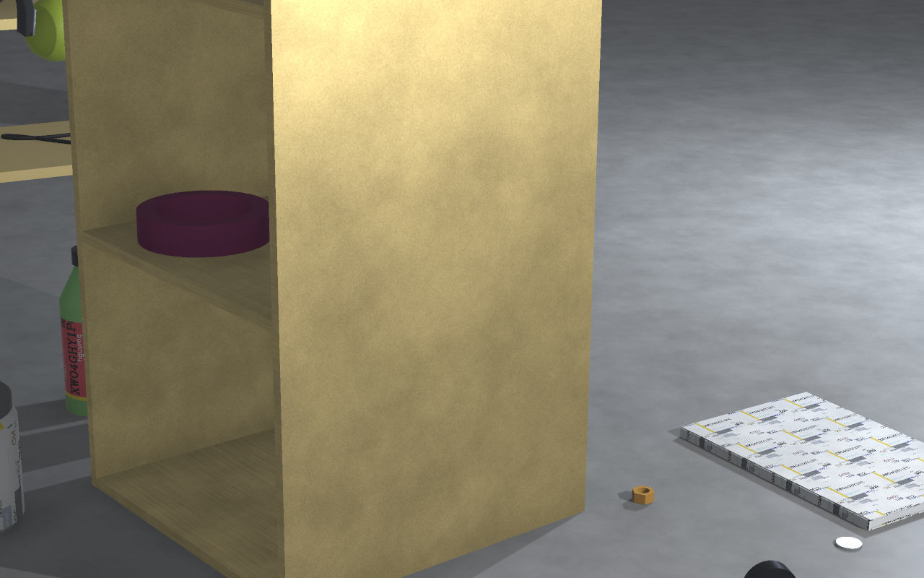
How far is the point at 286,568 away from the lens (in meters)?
1.217

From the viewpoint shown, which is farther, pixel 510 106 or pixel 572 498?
pixel 572 498

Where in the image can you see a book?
(822, 456)

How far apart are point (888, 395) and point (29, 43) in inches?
36.05

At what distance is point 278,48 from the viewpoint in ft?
3.628

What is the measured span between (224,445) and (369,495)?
0.922ft

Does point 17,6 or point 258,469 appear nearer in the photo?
point 258,469

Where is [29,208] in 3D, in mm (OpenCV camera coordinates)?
(-544, -101, 2220)

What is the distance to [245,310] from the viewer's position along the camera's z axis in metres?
1.191

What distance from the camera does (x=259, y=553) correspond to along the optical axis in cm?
130.4

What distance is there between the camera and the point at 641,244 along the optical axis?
6.872ft

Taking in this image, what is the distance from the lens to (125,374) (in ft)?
4.662

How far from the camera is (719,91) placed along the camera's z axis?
2.937 m

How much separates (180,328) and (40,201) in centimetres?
87.3

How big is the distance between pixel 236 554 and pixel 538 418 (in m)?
0.247

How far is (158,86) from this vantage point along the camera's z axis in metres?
1.374

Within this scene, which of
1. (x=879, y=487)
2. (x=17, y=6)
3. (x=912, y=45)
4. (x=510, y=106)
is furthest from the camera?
(x=912, y=45)

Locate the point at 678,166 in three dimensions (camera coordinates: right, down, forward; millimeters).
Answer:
(302, -170, 2453)
